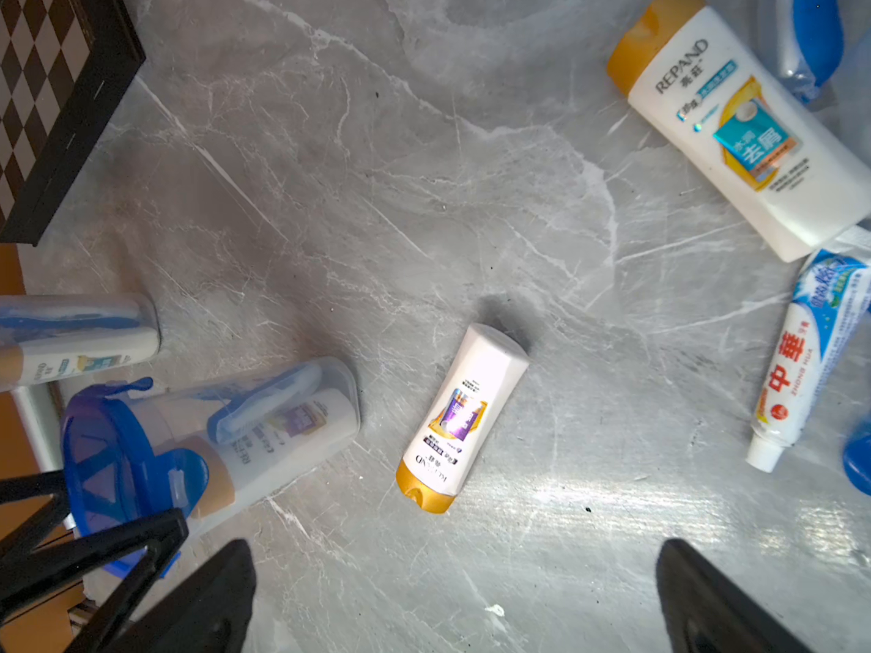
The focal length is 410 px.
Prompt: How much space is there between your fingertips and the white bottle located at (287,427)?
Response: 187 millimetres

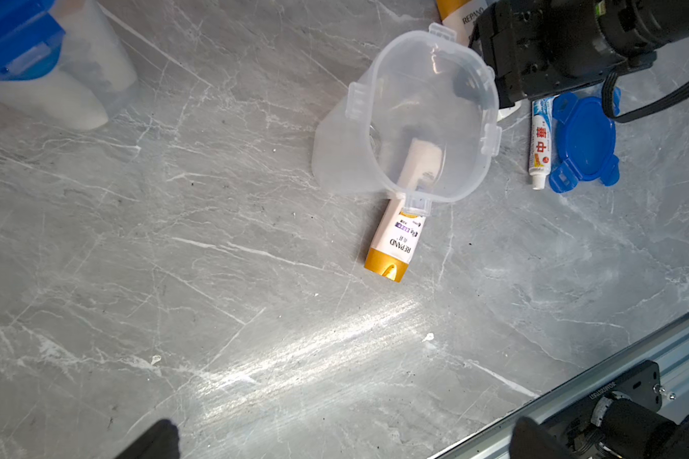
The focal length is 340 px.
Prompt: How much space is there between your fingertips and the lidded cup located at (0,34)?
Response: 164 millimetres

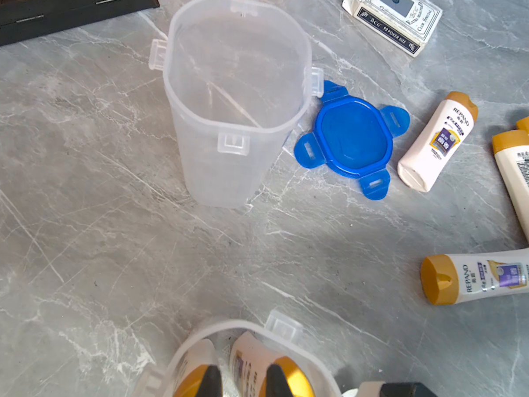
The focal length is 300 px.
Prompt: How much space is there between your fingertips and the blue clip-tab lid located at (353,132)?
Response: 273 millimetres

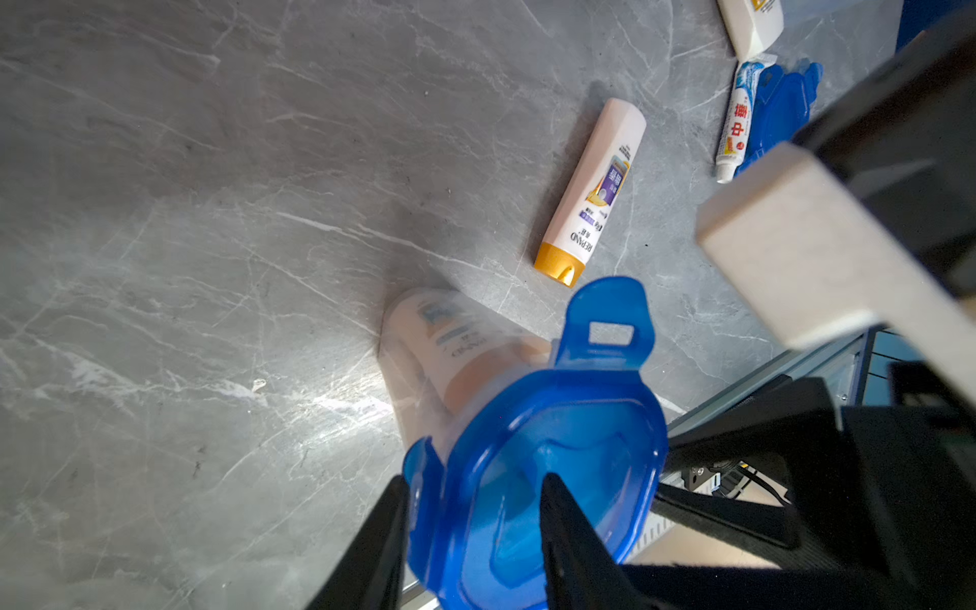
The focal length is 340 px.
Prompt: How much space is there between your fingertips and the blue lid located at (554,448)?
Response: 25 millimetres

